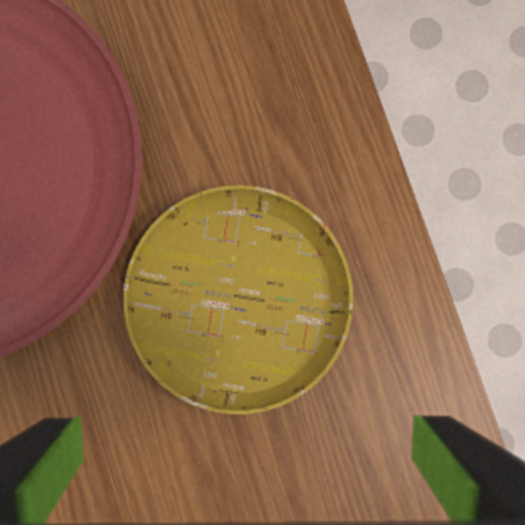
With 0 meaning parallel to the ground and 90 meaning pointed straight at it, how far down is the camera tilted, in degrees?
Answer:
about 82 degrees
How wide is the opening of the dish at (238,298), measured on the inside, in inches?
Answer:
about 4.5 inches
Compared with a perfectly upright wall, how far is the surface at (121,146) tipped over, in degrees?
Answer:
about 64 degrees
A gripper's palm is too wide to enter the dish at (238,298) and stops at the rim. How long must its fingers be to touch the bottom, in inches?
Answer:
about 0.6 inches
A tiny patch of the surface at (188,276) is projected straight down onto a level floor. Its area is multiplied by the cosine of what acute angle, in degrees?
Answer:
about 0 degrees
